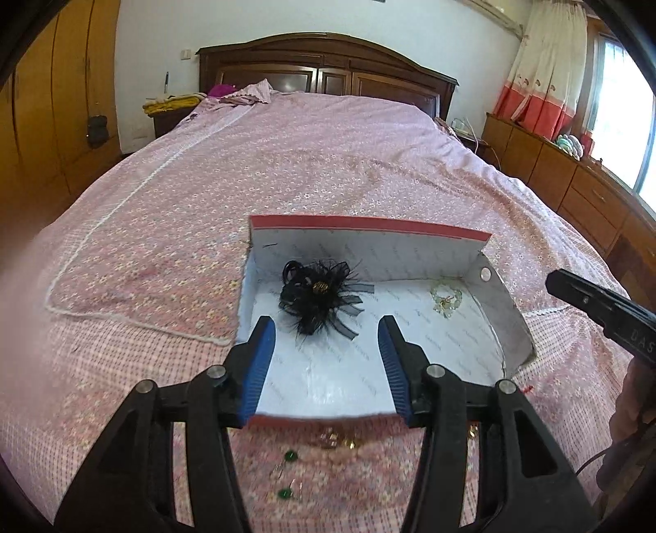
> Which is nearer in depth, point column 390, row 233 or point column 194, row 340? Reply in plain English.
Point column 194, row 340 is nearer.
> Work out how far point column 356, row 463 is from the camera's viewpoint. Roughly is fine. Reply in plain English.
Somewhere near 147mm.
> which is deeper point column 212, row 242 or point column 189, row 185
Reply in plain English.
Point column 189, row 185 is more distant.
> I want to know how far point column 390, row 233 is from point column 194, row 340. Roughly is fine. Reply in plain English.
Just about 220mm.
